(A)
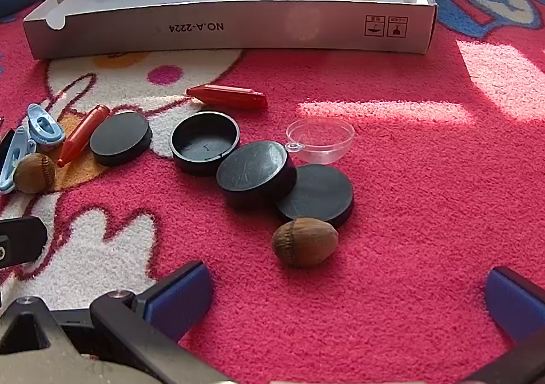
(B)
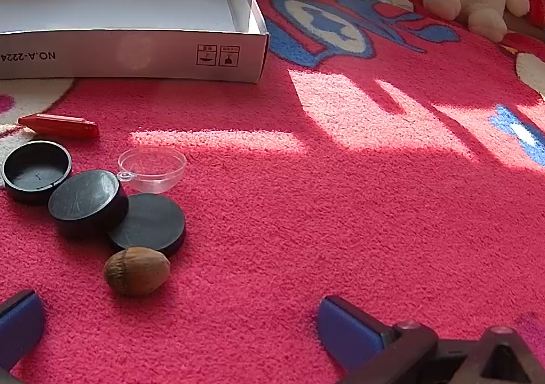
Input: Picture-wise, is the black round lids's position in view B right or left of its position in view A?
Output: left
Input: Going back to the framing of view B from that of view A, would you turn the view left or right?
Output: right
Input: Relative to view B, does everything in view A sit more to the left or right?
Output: right
